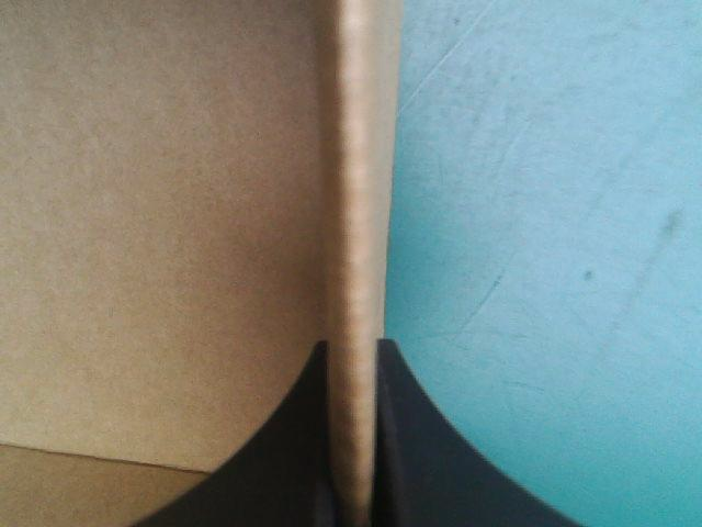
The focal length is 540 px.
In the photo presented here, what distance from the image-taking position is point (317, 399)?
0.301 feet

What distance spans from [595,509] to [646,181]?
144mm

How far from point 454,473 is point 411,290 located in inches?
6.35

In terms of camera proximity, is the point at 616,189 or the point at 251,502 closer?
the point at 251,502

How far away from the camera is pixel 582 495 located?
0.241 meters

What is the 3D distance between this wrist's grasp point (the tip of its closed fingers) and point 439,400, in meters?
0.129

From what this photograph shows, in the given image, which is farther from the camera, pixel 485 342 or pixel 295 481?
pixel 485 342

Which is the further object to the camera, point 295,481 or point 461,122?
point 461,122

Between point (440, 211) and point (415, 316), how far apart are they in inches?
1.84

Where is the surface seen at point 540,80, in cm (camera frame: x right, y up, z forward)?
(7.4, 6.1, 21.3)

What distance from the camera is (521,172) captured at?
0.722 feet

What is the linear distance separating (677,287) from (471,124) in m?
0.108

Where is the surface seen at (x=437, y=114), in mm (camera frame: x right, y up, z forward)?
(35, 49, 218)

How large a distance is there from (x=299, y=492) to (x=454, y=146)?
17.5 centimetres

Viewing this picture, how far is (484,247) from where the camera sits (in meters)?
0.227

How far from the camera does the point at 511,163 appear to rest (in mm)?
220

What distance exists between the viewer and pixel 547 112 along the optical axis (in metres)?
0.215

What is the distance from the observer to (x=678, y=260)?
0.730 ft

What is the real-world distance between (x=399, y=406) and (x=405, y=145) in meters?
0.147

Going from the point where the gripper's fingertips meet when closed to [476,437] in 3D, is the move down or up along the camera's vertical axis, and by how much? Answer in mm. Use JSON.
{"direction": "down", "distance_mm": 56}

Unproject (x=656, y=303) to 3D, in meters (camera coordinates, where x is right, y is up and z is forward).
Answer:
(0.127, -0.027, 0.226)

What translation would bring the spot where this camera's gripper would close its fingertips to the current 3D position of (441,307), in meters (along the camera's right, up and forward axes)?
(0.038, 0.002, 0.110)

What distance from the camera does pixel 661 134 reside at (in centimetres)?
21.4

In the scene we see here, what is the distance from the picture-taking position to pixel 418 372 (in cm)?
23.8

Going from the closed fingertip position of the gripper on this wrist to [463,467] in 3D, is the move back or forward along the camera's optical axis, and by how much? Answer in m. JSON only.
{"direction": "back", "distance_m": 0.049}
